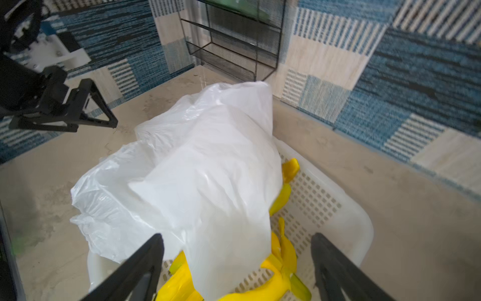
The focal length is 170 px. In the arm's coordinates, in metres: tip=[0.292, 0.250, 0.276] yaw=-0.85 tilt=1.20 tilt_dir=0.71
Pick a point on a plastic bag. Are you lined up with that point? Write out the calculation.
Plastic bag: at (191, 184)
Spot straight below the gripper: (235, 290)
Gap right in the picture ≈ -0.050 m
Gap up in the picture ≈ 0.069 m
Picture right, in the arm's axes = (cos(yaw), sin(yaw)) = (cos(-0.85), sin(-0.85)) = (0.660, -0.751)
Picture up, in the arm's axes = (-sin(yaw), cos(yaw)) = (0.751, 0.660)
Move = gap right * picture right + gap up * picture up = -0.050 * (0.660, -0.751) + 0.069 * (0.751, 0.660) = (0.019, 0.083) m
New position = tip + move = (0.292, 0.250) + (0.019, 0.083) = (0.311, 0.333) m
Distance to move = sqrt(0.019^2 + 0.083^2) = 0.085 m
Lined up (within 0.02 m)? 0.085 >= 0.02, so no
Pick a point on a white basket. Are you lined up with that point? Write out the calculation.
White basket: at (319, 209)
Spot straight below the gripper: (235, 290)
Gap right in the picture ≈ 0.171 m
Gap up in the picture ≈ 0.122 m
Picture right, in the arm's axes = (cos(yaw), sin(yaw)) = (cos(-0.85), sin(-0.85)) = (0.660, -0.751)
Picture up, in the arm's axes = (-sin(yaw), cos(yaw)) = (0.751, 0.660)
Move = gap right * picture right + gap up * picture up = 0.171 * (0.660, -0.751) + 0.122 * (0.751, 0.660) = (0.204, -0.048) m
New position = tip + move = (0.292, 0.250) + (0.204, -0.048) = (0.496, 0.202) m
Distance to move = sqrt(0.204^2 + (-0.048)^2) = 0.210 m
Lined up (within 0.02 m)? 0.210 >= 0.02, so no
